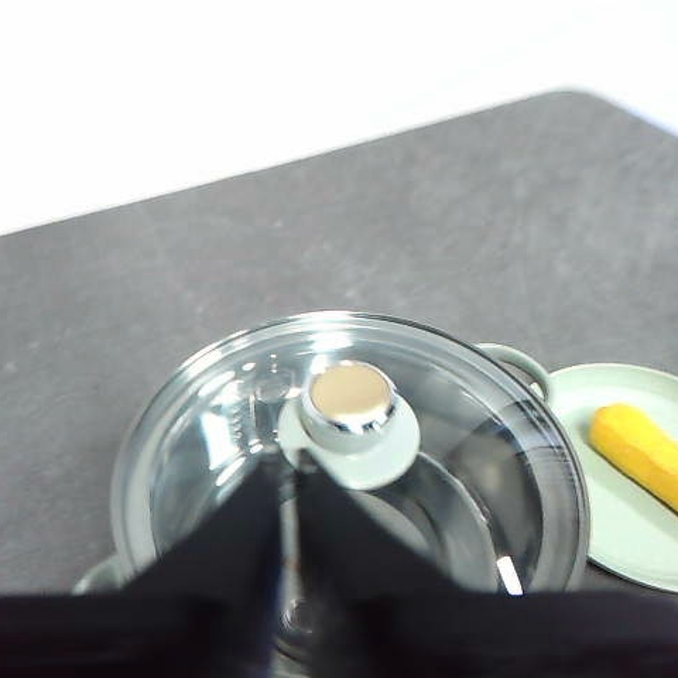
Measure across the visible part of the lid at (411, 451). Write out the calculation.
True span ≈ 23.8 cm
Endpoints: (127, 438), (573, 459)
Span in pixels = sqrt((573 - 127)^2 + (459 - 438)^2) = 446 px
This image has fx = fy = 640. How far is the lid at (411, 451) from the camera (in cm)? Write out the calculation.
Distance = focal length * true span / span in pixels = 640 * 23.8 / 446 = 34.2 cm
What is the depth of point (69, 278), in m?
0.694
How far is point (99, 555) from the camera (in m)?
0.453
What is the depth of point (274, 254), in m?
0.712
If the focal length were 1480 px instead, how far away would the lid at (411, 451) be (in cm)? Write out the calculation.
Distance = focal length * true span / span in pixels = 1480 * 23.8 / 446 = 79.0 cm
